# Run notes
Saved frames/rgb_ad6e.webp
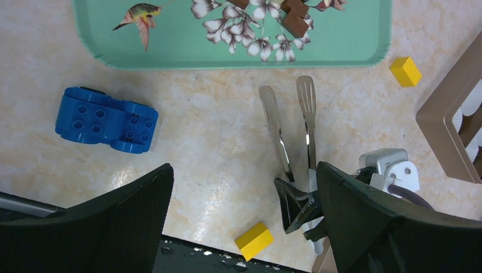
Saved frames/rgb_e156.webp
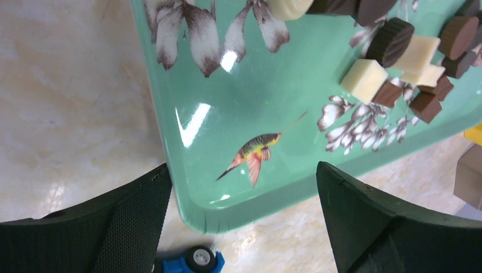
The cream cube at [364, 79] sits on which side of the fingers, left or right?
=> right
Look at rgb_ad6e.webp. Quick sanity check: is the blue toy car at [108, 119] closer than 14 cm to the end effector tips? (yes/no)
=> no
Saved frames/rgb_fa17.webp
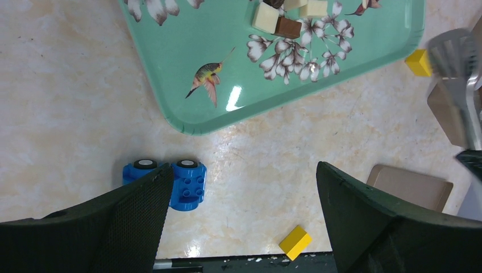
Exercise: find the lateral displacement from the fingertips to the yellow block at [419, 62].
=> 30.0 cm to the right
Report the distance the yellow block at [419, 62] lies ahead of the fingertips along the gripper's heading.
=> 28.7 cm
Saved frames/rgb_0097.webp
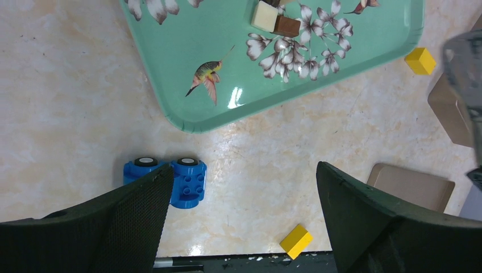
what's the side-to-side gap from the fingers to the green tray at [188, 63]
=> 6.5 cm to the left
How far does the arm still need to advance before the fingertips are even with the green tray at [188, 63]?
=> 16.4 cm
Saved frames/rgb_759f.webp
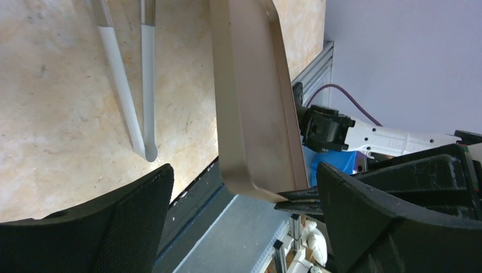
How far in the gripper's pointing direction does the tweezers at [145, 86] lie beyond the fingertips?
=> 13.1 cm
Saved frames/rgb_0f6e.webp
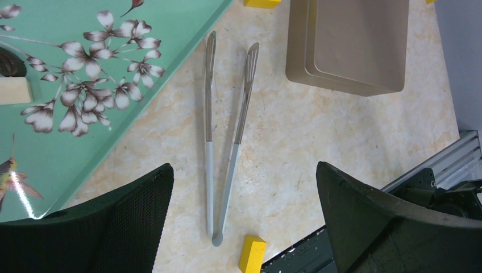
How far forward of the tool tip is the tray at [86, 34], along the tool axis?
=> 19.4 cm
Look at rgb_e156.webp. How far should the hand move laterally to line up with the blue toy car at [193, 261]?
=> 4.3 cm to the left
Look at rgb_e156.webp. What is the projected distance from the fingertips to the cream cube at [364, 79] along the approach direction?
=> 6.0 cm
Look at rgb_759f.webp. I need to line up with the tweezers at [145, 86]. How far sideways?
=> 10.8 cm to the left
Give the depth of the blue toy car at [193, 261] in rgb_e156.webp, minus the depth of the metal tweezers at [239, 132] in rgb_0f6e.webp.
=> -15.2 cm
